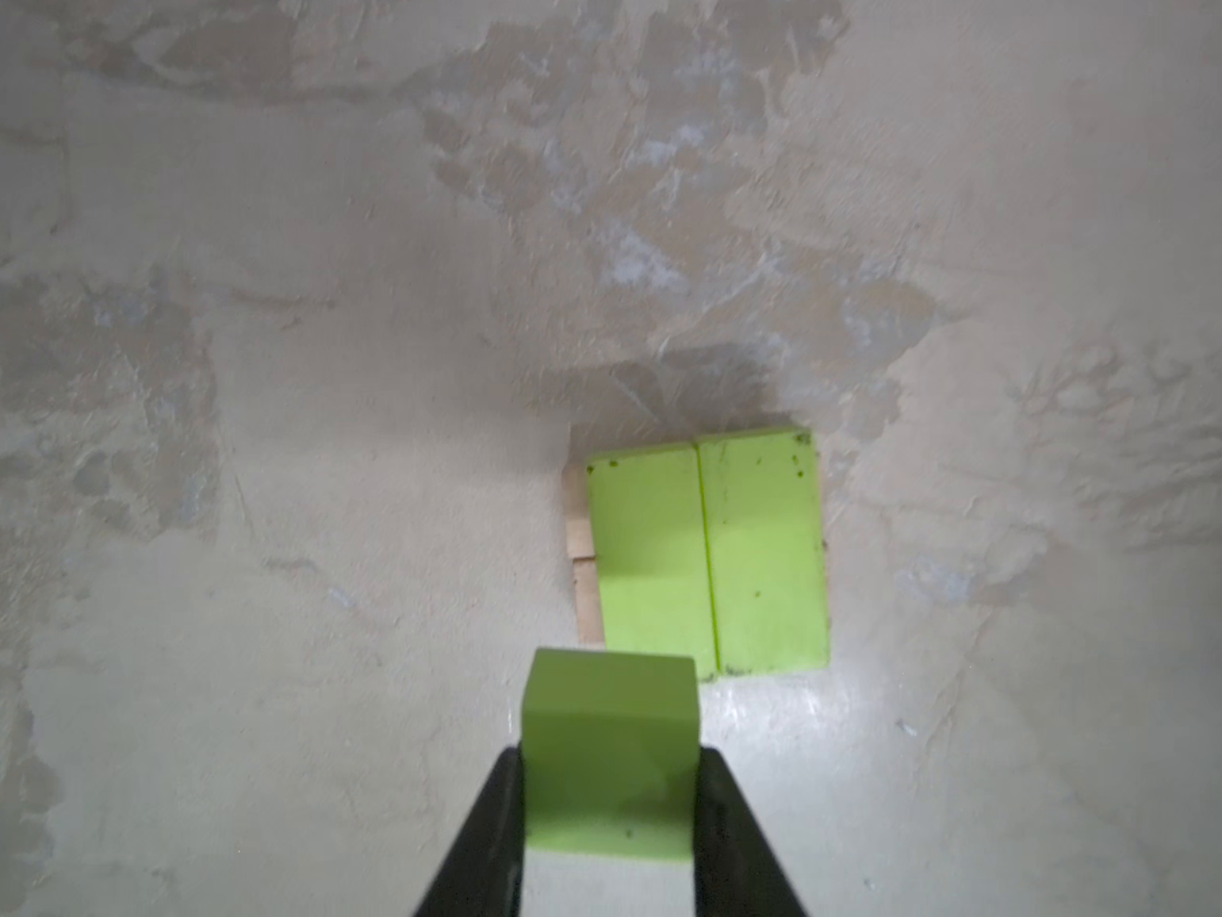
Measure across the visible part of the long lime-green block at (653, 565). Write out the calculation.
Real size ≈ 2.9 cm
Endpoints: (597, 571), (707, 560)
Size in pixels = sqrt((707 - 597)^2 + (571 - 560)^2) = 111 px
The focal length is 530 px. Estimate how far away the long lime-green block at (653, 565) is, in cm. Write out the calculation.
Distance from the camera = focal length * real size / size in pixels = 530 * 2.9 / 111 = 13.8 cm
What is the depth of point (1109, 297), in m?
0.159
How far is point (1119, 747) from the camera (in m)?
0.172
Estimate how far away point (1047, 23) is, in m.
0.153
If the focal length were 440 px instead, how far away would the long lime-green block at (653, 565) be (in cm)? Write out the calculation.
Distance from the camera = focal length * real size / size in pixels = 440 * 2.9 / 111 = 11.5 cm
